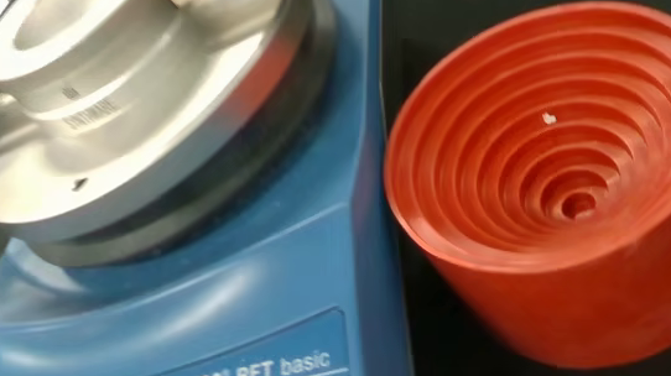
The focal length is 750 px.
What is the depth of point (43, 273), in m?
0.261
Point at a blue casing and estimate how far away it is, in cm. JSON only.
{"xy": [282, 302], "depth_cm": 19.7}
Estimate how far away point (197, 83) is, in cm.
22.8
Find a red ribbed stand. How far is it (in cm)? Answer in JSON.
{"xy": [551, 178], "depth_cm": 23.4}
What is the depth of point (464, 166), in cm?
23.7
